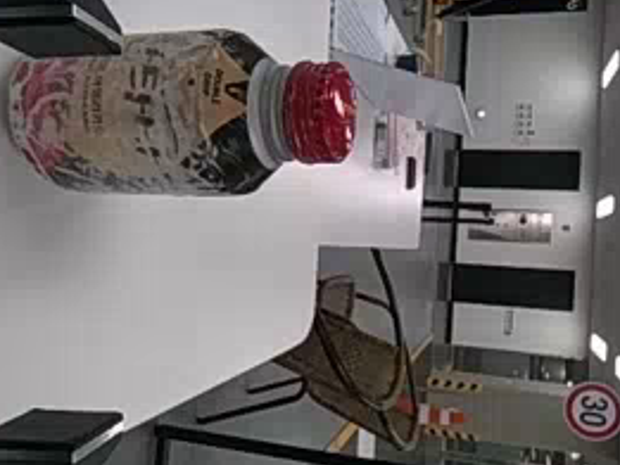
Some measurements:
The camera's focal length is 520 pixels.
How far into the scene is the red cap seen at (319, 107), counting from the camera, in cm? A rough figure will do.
18 cm
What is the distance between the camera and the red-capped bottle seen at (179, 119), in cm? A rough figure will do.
18 cm
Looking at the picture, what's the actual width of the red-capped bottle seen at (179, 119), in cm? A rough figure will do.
6 cm
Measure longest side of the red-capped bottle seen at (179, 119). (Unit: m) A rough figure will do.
0.13 m
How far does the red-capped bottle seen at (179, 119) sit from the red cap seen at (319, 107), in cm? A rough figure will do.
5 cm
